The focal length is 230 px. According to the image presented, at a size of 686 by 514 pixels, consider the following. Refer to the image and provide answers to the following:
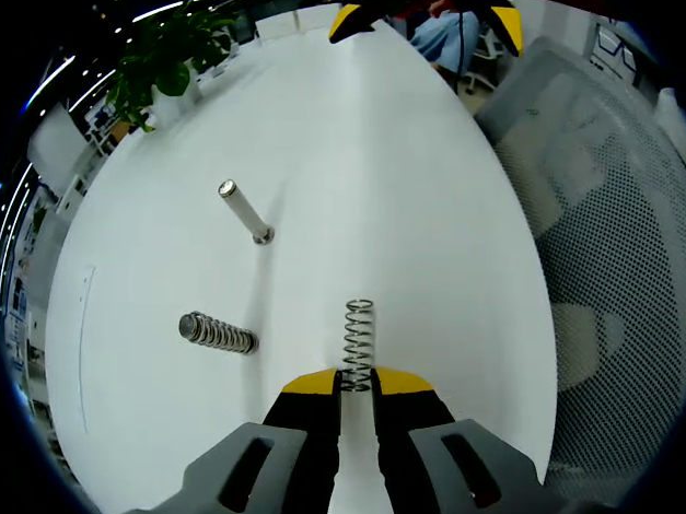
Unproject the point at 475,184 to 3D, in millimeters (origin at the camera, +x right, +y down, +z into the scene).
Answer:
(112, -63, 168)

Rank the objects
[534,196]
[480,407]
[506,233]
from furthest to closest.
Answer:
1. [534,196]
2. [506,233]
3. [480,407]

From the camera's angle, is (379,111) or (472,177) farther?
(379,111)

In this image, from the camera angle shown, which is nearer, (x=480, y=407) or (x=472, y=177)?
(x=480, y=407)

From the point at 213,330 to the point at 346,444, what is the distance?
9.7 centimetres

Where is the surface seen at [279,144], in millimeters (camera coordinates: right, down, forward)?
(-70, -121, 224)

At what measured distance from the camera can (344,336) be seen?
0.433 ft

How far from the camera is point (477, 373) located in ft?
0.357

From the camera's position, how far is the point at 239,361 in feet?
0.435

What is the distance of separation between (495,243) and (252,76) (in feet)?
1.965

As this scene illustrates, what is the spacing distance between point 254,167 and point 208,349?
174 millimetres

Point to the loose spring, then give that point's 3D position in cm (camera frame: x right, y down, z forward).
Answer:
[358,335], at (0.9, 4.6, 13.0)

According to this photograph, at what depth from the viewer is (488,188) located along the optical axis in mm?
164

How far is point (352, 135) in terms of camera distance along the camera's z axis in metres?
0.213

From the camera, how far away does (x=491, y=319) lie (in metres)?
0.121

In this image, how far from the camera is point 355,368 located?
12.2cm

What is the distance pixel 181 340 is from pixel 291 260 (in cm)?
11.5

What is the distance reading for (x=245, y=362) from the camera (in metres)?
0.132

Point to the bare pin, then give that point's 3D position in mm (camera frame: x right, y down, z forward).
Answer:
[246, 212], at (-63, -29, 140)
